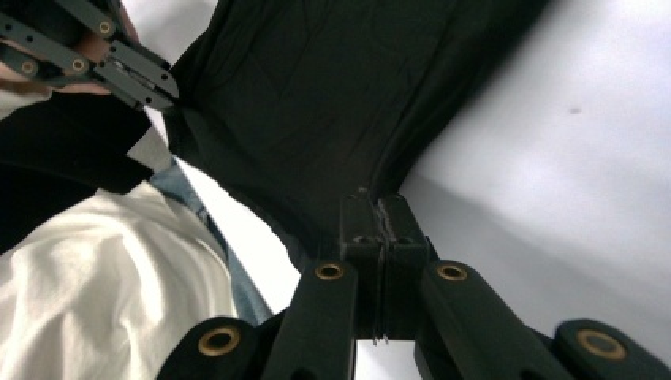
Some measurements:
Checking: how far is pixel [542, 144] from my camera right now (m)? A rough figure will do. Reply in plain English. The range from the camera to pixel [542, 144] is 0.11 meters.
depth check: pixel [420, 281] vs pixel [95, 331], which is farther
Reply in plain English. Of pixel [420, 281] and pixel [95, 331], the more distant from the viewpoint is pixel [95, 331].
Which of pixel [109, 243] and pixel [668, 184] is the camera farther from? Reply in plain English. Looking at pixel [109, 243] and pixel [668, 184], the one further back is pixel [109, 243].
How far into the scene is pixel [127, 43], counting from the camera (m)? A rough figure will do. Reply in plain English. From the lens, pixel [127, 43] is about 0.18 meters away.
